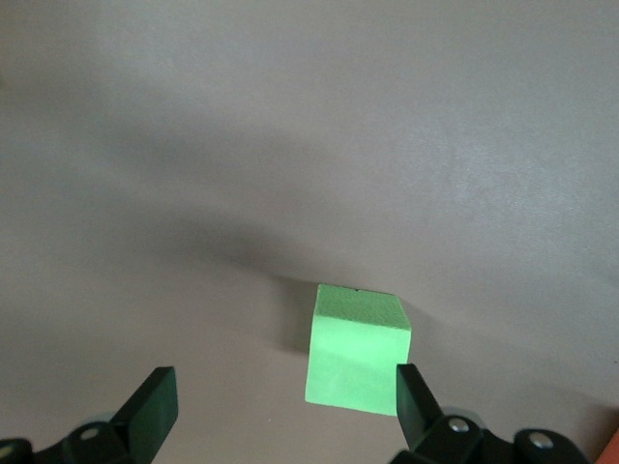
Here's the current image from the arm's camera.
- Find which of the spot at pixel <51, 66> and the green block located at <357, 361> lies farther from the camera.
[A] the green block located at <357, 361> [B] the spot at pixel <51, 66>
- B
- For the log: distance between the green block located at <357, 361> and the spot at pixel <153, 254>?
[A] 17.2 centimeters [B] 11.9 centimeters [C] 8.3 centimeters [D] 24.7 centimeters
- A
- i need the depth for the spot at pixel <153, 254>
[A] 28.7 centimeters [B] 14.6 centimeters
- A
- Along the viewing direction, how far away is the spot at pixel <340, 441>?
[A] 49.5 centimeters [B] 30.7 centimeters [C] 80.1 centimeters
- B
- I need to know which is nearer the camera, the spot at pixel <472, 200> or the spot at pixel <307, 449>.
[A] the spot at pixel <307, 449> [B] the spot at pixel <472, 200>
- B
